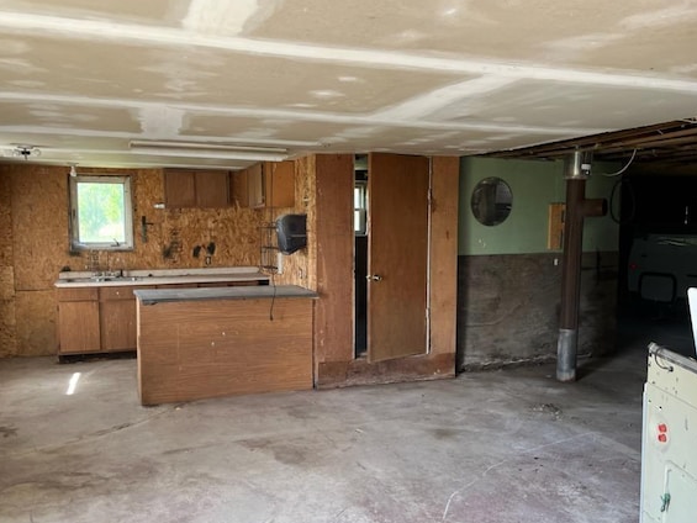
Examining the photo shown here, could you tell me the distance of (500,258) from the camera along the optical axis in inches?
223

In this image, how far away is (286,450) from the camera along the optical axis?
11.9ft

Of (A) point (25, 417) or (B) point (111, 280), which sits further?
(B) point (111, 280)

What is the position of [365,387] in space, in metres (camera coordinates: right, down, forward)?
(0.15, 1.10, 5.03)

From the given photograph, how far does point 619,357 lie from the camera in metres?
6.13

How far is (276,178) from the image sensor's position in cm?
539

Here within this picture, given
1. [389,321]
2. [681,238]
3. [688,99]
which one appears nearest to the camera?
[688,99]

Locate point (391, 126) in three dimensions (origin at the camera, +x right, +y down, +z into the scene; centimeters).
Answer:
(26, -81, 350)

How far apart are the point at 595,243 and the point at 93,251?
17.8 feet

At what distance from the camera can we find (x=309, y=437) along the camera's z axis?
12.7 feet

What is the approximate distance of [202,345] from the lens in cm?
460

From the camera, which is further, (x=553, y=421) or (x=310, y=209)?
(x=310, y=209)

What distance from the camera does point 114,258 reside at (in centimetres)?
654

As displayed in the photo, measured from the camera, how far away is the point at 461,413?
4377 millimetres

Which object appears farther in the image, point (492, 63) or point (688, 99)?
point (688, 99)

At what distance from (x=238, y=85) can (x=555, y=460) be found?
283cm

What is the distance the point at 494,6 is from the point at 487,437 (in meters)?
3.06

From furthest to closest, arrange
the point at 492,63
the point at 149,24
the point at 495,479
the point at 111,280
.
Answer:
1. the point at 111,280
2. the point at 495,479
3. the point at 492,63
4. the point at 149,24

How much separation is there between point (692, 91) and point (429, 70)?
4.06 feet

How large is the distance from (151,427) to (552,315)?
3992 millimetres

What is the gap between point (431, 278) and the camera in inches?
206

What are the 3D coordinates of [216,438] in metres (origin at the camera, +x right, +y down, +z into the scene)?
(-0.88, 1.18, 3.82)

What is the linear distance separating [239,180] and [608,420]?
14.5ft
